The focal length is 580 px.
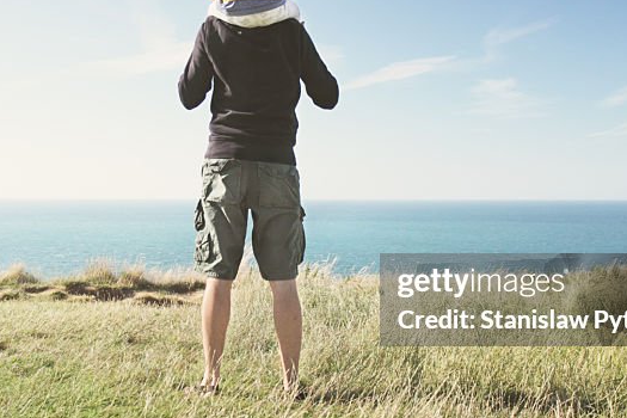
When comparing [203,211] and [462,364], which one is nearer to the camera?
[203,211]

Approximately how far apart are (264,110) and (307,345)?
1.67m

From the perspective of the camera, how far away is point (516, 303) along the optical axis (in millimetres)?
5795

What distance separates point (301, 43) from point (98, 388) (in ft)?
7.07

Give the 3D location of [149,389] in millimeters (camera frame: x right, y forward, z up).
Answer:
(-853, 2980, -921)

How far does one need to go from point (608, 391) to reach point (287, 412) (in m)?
1.88

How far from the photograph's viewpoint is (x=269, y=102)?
3091 millimetres

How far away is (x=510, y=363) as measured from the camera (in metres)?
3.88

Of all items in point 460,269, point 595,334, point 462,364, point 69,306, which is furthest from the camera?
point 460,269

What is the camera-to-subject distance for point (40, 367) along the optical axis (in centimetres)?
333

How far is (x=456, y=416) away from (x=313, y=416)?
25.8 inches

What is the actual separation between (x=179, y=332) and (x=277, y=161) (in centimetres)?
183

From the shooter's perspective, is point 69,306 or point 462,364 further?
point 69,306

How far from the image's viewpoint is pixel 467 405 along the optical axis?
9.77 ft

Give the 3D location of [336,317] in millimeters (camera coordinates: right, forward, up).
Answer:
(177, 5288, -946)

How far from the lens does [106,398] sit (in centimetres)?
289

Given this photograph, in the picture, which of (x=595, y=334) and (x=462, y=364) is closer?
(x=462, y=364)

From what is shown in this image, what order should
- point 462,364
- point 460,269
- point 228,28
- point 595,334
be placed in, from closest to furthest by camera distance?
point 228,28 → point 462,364 → point 595,334 → point 460,269

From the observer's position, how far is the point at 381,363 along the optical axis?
3.73 meters

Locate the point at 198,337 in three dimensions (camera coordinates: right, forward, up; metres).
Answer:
(-0.85, 4.21, -0.92)

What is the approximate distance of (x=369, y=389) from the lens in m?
3.25

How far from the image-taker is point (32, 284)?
8.94 m

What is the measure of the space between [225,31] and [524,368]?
274 cm
